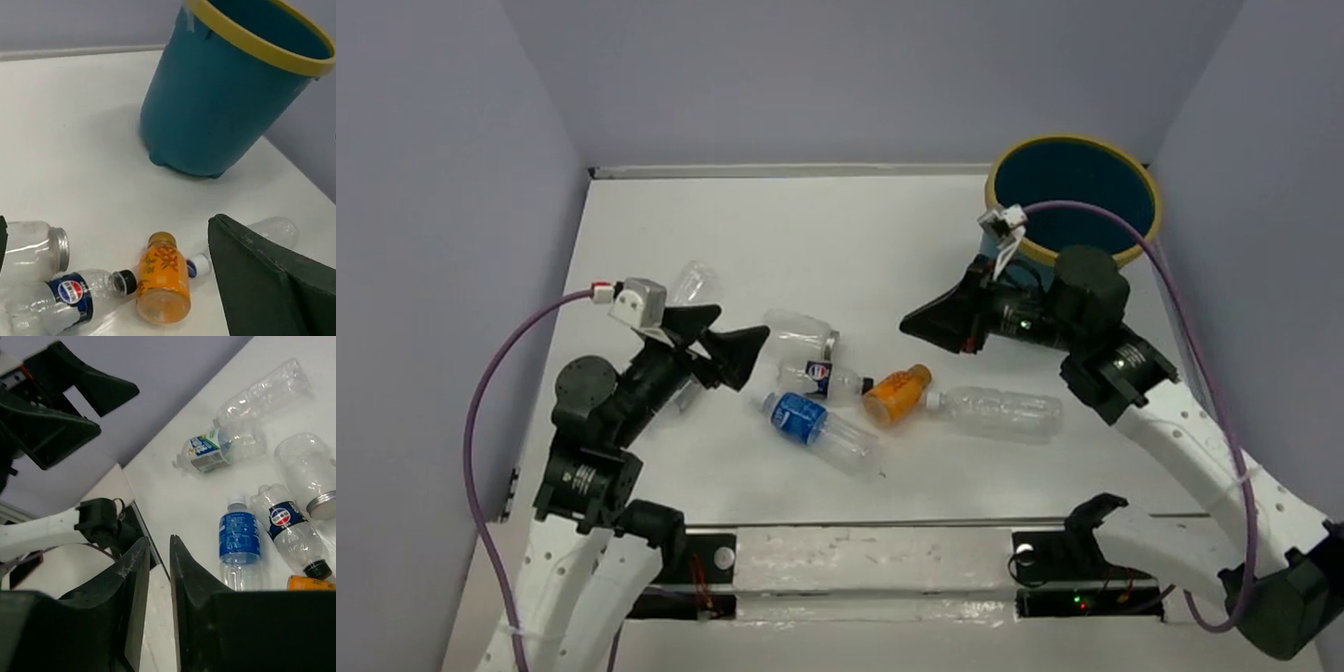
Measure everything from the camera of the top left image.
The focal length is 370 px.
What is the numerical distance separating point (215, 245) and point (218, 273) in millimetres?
10

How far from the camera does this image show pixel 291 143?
0.907 metres

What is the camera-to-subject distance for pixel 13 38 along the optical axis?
0.694 m

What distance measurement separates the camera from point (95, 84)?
73.8cm

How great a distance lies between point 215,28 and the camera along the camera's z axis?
47.2 centimetres

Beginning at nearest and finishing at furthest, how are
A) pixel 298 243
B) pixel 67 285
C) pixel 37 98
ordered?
pixel 67 285, pixel 37 98, pixel 298 243

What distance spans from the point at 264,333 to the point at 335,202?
846 mm

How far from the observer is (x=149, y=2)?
34.14 inches

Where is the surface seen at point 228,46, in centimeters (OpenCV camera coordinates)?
(7.5, -15.4, 47.8)

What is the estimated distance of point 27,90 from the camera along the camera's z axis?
2.081ft

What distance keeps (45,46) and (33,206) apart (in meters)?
0.426

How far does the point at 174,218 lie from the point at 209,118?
0.535 ft

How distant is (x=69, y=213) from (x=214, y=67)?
0.922 ft

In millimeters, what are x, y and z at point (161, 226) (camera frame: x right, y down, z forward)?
(-10, 89, 559)

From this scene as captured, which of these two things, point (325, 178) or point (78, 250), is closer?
point (78, 250)

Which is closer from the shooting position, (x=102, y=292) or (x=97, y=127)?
(x=102, y=292)

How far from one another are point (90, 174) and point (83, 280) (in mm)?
213

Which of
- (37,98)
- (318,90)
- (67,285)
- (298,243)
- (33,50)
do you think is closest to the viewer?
(67,285)

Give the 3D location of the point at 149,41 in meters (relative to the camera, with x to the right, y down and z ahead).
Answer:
(-0.050, -0.333, 0.971)

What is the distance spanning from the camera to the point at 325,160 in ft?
2.829

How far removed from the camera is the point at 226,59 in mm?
490

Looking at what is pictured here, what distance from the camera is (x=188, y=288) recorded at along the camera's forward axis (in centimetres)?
42.7
